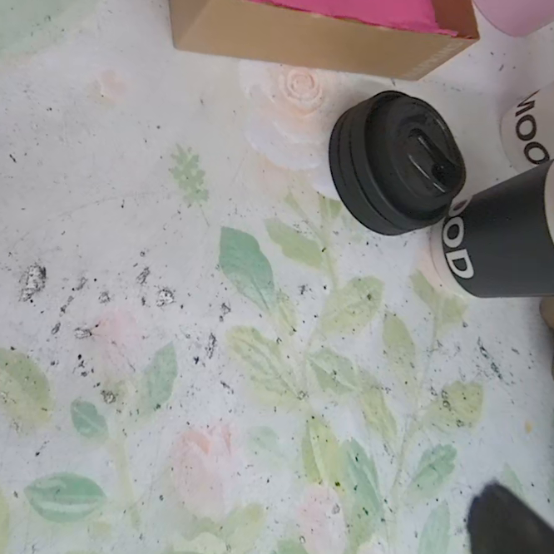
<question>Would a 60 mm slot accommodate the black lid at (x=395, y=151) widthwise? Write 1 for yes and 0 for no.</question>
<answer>0</answer>
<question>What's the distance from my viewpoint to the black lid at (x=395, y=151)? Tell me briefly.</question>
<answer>Estimated at 351 mm.</answer>
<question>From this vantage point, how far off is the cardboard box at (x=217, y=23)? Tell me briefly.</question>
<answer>321 mm from the camera.</answer>
